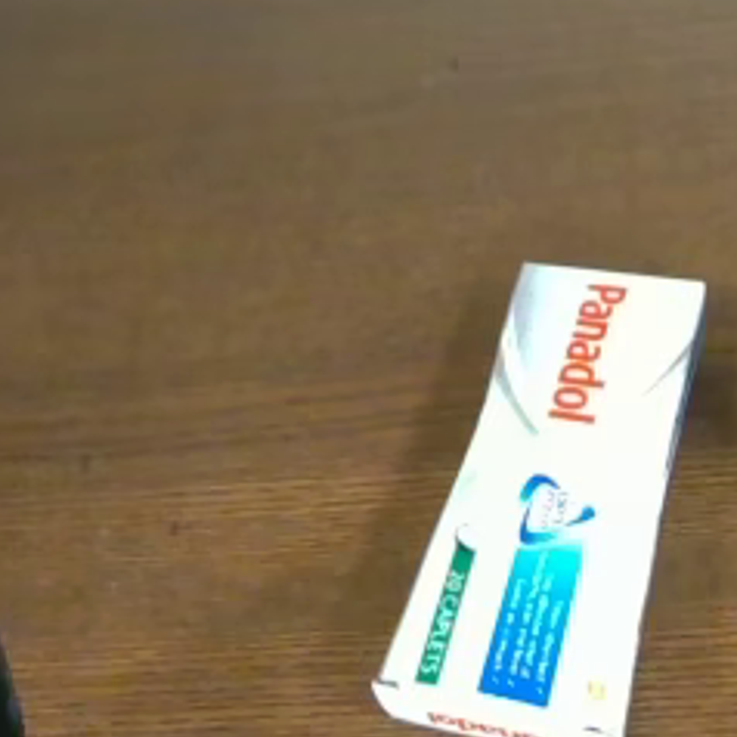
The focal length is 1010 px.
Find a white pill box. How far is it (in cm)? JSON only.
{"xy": [512, 658], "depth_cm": 20.3}
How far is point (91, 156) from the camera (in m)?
0.386
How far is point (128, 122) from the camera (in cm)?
39.8
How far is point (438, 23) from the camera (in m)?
0.422
